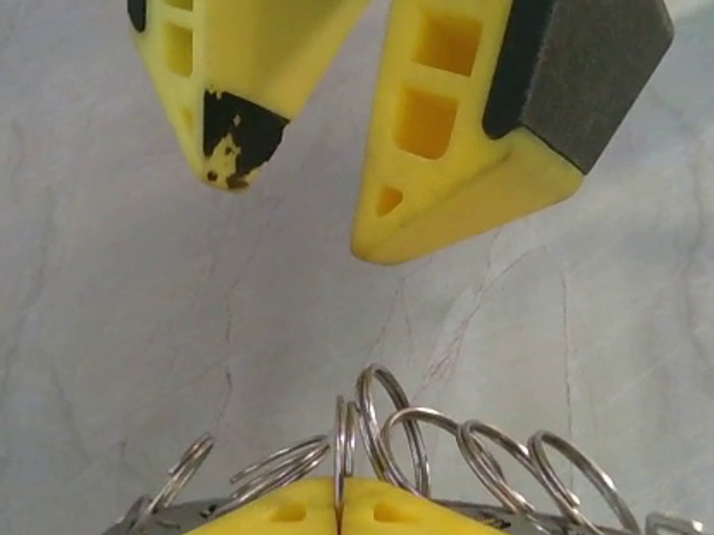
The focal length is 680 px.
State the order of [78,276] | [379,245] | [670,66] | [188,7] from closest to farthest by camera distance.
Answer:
[379,245] → [188,7] → [670,66] → [78,276]

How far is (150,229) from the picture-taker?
36.9 centimetres

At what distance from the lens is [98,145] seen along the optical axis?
16.90 inches

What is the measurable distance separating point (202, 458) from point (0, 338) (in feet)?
0.511

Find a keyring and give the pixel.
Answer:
(489,516)

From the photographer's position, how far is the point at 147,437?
291 mm

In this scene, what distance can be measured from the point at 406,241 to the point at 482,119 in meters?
0.027

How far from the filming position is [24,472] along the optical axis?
0.298 metres

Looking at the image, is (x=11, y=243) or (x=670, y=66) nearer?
(x=670, y=66)

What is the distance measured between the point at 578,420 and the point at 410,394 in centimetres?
6.4

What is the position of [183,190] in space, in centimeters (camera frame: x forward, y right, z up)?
(38.1, -9.9, 4.4)

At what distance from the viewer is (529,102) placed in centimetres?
9.1

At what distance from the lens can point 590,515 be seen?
22.8cm

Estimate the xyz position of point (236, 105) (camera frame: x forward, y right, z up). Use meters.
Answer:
(0.139, -0.025, 0.033)

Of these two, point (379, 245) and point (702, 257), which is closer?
point (379, 245)

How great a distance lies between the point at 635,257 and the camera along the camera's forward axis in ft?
0.920

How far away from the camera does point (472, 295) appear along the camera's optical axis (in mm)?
291

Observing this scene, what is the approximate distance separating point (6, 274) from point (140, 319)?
0.107 meters
